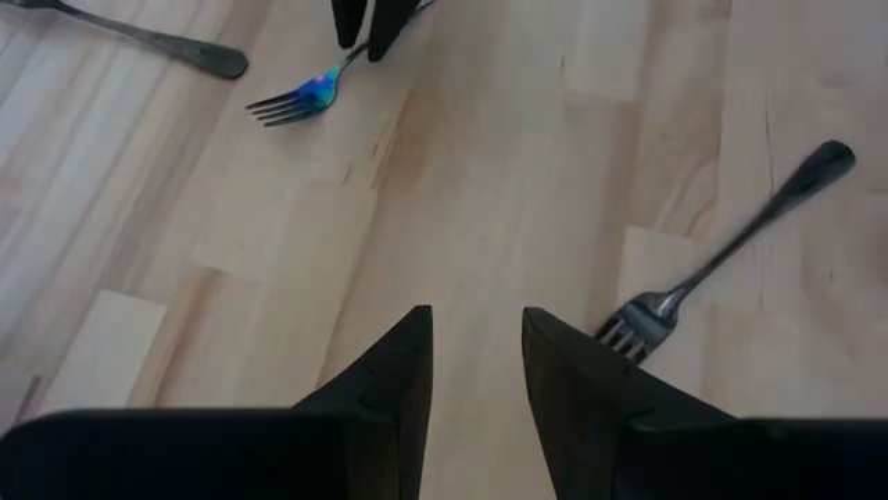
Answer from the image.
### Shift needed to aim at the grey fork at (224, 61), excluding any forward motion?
0.155 metres left, then 0.074 metres up

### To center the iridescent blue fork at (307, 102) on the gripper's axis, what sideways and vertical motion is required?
0.096 metres left, then 0.049 metres up

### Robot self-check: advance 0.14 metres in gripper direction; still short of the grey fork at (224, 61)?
Yes

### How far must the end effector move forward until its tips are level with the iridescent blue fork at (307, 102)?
0.191 metres

